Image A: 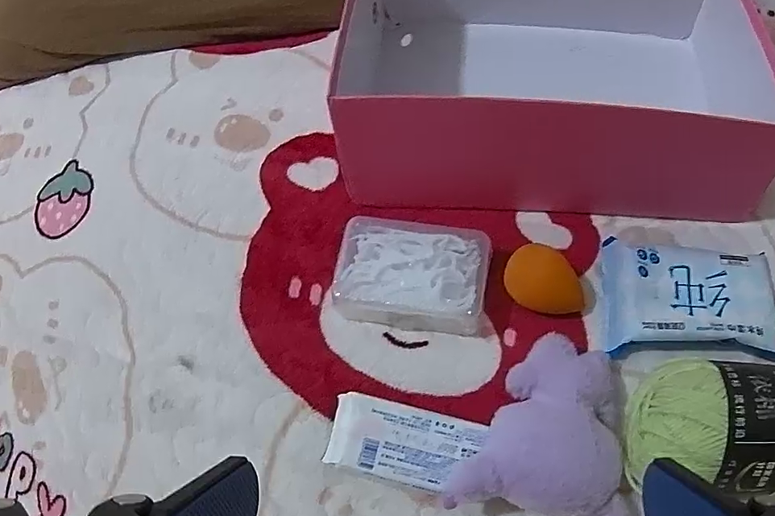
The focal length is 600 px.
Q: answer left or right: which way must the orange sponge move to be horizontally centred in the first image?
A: left
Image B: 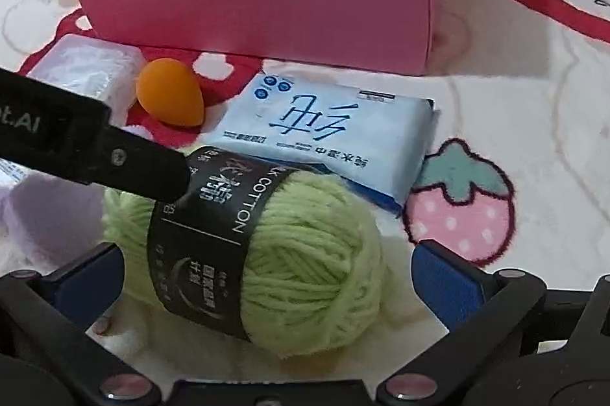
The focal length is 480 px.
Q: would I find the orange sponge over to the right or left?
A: left
